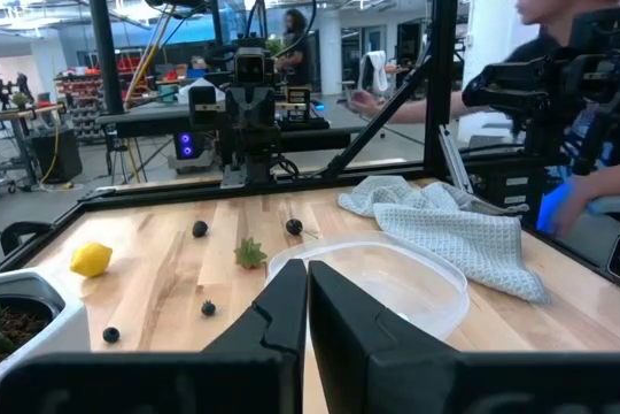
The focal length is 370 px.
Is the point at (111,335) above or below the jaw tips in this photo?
below
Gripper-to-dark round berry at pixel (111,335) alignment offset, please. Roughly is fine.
left: 0.22 m and down: 0.26 m
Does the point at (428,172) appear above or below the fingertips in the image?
above
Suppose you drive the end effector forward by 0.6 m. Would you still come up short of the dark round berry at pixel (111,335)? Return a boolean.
false
